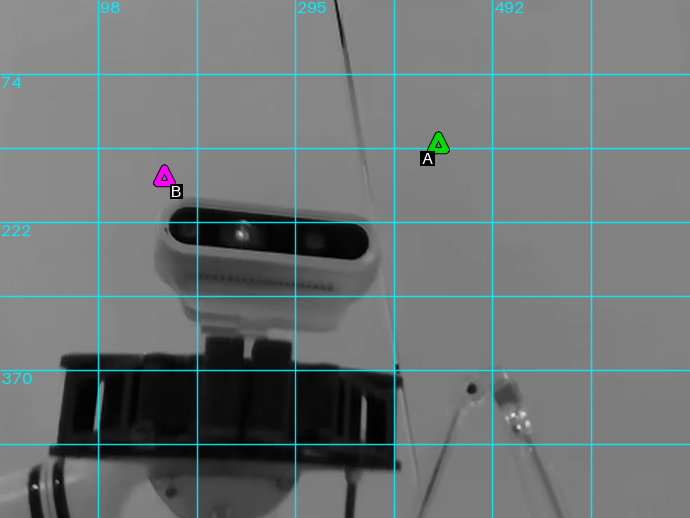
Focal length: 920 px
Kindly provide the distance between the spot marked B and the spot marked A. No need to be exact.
approx. 23 cm
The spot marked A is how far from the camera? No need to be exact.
approx. 79 cm
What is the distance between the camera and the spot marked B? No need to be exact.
approx. 79 cm
